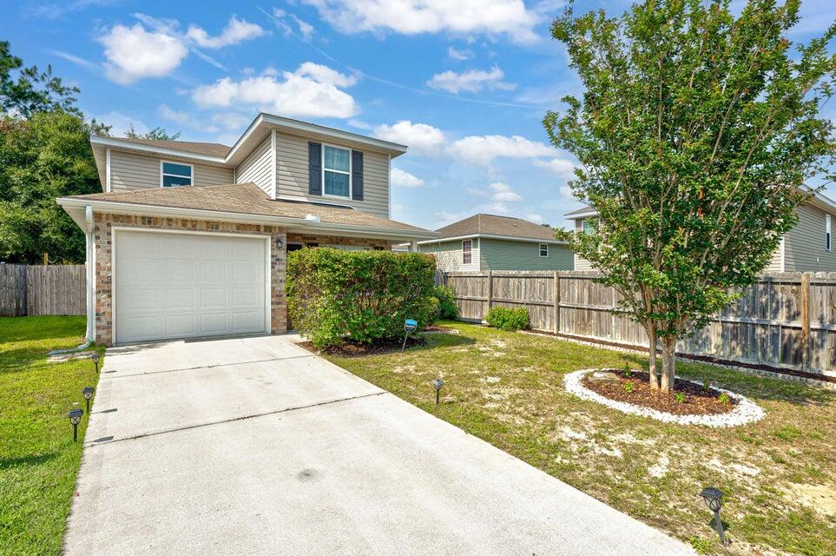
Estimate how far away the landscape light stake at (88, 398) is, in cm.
420.3
